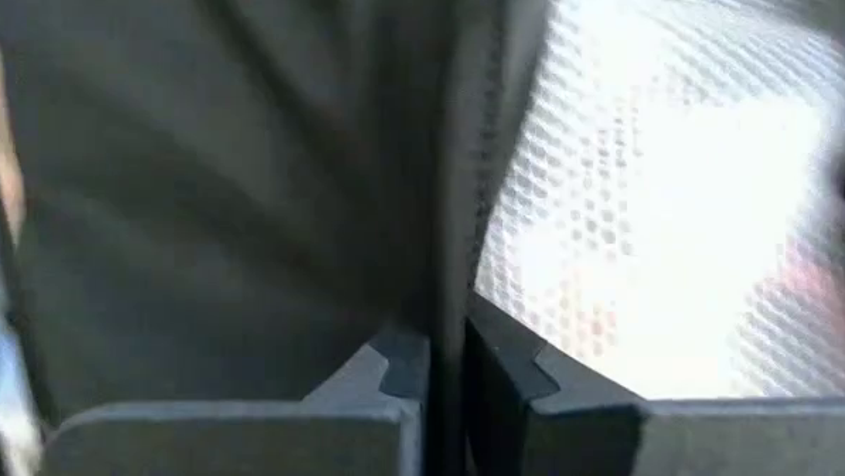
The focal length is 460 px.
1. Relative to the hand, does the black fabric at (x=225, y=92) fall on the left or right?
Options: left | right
left
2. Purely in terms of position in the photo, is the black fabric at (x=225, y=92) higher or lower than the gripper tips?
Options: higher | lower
higher
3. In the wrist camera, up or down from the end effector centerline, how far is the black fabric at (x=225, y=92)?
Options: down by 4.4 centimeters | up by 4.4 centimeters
up by 4.4 centimeters
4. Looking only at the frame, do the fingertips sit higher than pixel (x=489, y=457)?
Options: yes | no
yes
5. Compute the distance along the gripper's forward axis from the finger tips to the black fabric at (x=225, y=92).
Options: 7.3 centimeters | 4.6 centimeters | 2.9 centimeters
7.3 centimeters
